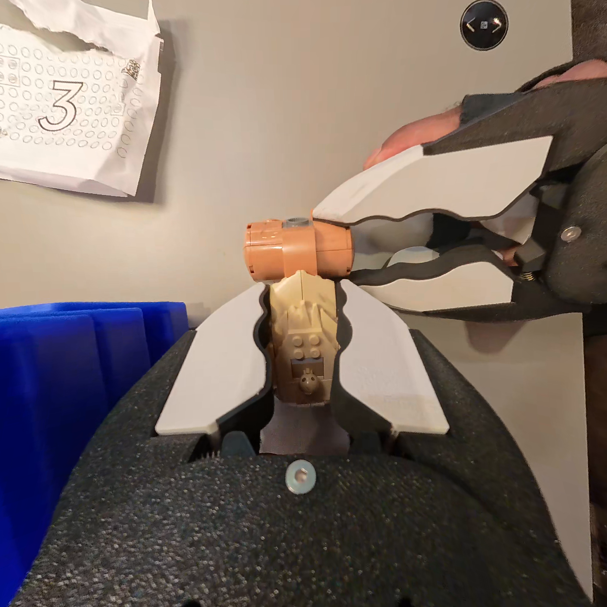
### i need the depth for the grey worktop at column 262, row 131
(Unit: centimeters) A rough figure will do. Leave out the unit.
19

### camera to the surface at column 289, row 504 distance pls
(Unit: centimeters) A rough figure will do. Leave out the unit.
5

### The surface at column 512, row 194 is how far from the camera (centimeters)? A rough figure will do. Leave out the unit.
10

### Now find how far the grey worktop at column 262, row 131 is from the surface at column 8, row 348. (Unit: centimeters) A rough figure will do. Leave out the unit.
19

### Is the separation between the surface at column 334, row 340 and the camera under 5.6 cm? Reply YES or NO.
NO.

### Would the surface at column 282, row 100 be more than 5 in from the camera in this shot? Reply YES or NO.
YES.

